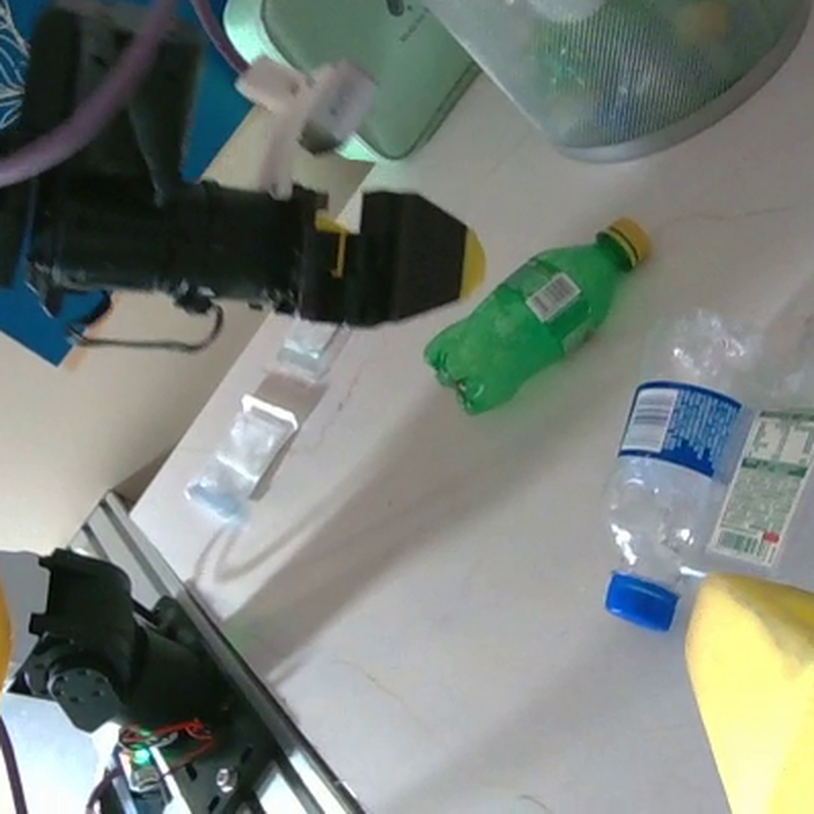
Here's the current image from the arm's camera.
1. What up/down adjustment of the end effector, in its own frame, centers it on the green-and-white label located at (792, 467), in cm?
Down 12.7 cm.
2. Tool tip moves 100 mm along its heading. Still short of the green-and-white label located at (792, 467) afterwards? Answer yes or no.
Yes.
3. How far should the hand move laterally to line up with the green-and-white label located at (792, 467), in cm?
Right 18.3 cm.
